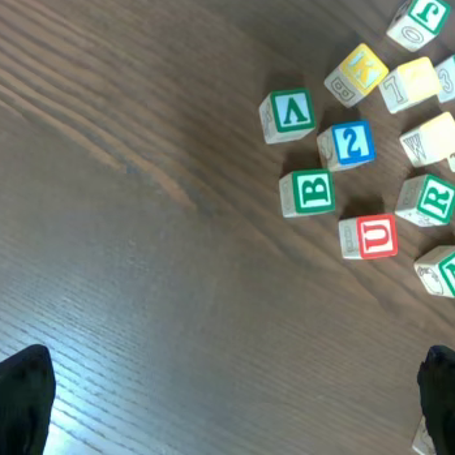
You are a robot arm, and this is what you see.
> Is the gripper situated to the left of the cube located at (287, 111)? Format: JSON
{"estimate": true}
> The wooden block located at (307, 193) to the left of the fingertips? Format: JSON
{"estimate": false}
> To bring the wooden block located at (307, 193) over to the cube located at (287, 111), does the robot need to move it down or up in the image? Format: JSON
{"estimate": "up"}
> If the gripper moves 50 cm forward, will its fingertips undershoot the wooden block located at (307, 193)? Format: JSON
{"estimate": false}
